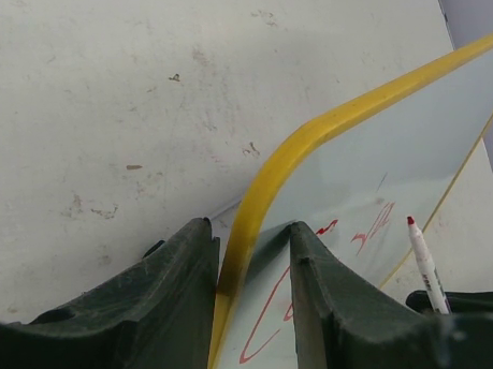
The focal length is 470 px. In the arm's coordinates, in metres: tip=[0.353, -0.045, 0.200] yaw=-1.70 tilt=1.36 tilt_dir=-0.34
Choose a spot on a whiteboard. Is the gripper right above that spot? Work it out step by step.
Whiteboard: at (361, 171)
Where the gripper would land: (41, 289)
Offset right in the image ≈ 0.041 m
Offset up in the image ≈ 0.027 m
Image right, in the arm's axes = (cos(yaw), sin(yaw)) = (cos(-1.70), sin(-1.70)) = (-0.129, -0.992)
Image up, in the arm's axes = (-sin(yaw), cos(yaw)) = (0.992, -0.129)
Move = offset right · image right + offset up · image up = 0.041 · (-0.129, -0.992) + 0.027 · (0.992, -0.129) = (0.021, -0.044) m
Goal = tip + move = (0.353, -0.045) + (0.021, -0.044) = (0.374, -0.089) m
Length of the move = √(0.021² + (-0.044)²) = 0.049 m
Lined up (within 0.02 m)? 0.049 ≥ 0.02, so no
